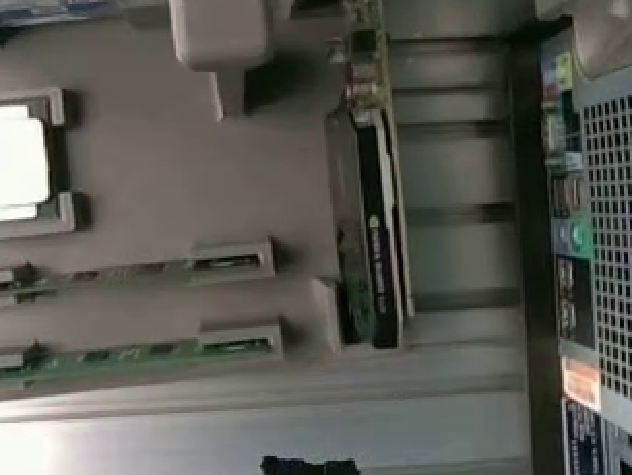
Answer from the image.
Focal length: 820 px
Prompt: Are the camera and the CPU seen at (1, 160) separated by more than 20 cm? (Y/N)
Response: Y

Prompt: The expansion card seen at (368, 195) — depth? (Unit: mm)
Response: 299 mm

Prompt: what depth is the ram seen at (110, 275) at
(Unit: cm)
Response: 35.6 cm

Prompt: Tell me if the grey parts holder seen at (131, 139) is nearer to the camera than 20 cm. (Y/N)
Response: N

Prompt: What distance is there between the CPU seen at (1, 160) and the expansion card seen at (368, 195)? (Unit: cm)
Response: 16.4 cm

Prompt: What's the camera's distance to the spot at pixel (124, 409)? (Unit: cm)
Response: 37.6 cm

